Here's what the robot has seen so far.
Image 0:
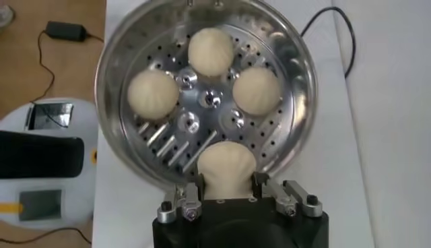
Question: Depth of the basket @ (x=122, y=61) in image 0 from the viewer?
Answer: Approximately 336 millimetres.

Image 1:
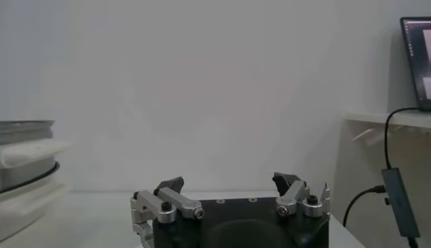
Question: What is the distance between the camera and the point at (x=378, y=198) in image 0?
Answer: Maybe 494 millimetres.

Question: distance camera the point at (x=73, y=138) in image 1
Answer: About 627 millimetres from the camera.

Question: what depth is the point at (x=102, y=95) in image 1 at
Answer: 614 millimetres.

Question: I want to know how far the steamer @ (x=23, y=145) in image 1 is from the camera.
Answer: Maybe 261 millimetres.

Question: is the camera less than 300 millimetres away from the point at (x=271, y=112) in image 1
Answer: No

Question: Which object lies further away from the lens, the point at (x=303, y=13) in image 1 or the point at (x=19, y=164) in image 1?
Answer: The more distant is the point at (x=303, y=13) in image 1.

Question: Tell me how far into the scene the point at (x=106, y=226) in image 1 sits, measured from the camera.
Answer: Roughly 455 millimetres from the viewpoint.

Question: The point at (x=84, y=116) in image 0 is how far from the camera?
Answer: It's about 1017 millimetres away.

